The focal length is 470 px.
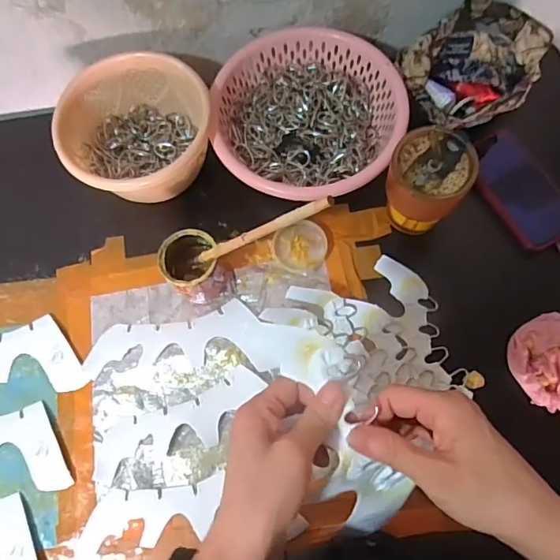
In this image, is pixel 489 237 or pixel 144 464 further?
pixel 489 237

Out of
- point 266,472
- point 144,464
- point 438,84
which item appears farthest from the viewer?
point 438,84

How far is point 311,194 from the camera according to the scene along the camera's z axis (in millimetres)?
532

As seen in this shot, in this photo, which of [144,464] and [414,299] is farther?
[414,299]

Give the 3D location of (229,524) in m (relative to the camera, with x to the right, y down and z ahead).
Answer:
(-0.028, 0.138, 0.264)

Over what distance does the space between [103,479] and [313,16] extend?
22.55 inches

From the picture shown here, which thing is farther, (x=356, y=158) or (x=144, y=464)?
(x=356, y=158)

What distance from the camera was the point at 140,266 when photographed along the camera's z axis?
569 mm

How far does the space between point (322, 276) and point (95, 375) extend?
27.9 centimetres

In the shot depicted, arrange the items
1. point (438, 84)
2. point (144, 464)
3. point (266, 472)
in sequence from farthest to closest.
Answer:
point (438, 84) > point (144, 464) > point (266, 472)

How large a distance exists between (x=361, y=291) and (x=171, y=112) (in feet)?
1.091

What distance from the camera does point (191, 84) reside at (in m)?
0.530

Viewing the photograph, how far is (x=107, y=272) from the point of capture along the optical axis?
0.563 metres

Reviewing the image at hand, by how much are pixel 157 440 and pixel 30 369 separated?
16.9cm

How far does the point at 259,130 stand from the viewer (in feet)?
1.887

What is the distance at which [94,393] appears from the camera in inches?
20.09

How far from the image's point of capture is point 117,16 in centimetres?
52.6

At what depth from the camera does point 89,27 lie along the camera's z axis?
0.533 meters

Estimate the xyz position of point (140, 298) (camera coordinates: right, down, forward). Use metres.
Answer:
(-0.162, 0.022, 0.544)

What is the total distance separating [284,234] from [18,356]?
333mm

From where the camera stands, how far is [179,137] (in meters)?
0.602

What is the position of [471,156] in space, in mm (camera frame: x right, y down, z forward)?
(194, -125, 474)

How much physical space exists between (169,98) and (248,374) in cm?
35.3
